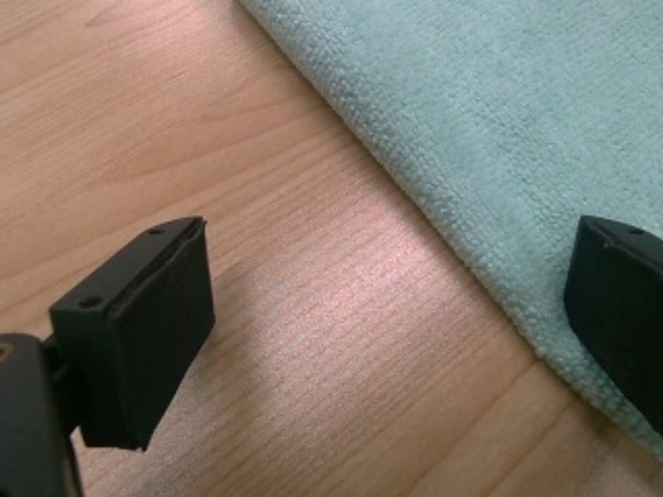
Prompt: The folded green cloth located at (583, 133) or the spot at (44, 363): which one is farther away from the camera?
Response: The folded green cloth located at (583, 133) is further.

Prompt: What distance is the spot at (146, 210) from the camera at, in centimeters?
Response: Around 11.8 centimeters.

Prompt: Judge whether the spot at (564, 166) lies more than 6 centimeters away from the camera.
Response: Yes.

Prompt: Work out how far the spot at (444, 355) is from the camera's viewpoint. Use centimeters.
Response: About 9.9 centimeters.

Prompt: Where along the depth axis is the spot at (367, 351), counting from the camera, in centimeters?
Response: It's 10.1 centimeters away.

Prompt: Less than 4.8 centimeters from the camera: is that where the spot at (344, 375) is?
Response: No.

